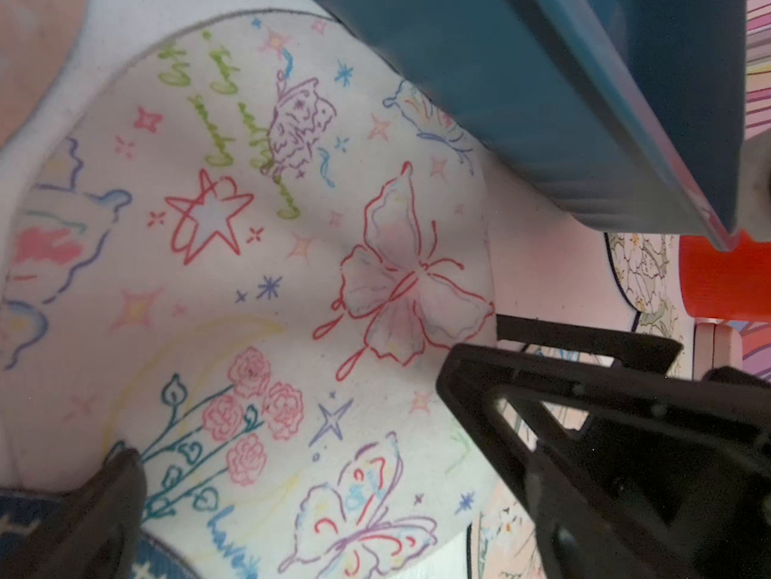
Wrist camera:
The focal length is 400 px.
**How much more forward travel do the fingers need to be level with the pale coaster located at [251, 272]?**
About 4.0 centimetres.

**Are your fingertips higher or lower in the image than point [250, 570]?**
Higher.

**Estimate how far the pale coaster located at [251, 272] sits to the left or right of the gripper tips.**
Left by 2.3 centimetres.

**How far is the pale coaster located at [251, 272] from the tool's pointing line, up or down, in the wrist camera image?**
Up by 2.8 centimetres.

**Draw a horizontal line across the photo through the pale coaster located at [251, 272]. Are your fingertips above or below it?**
Below.

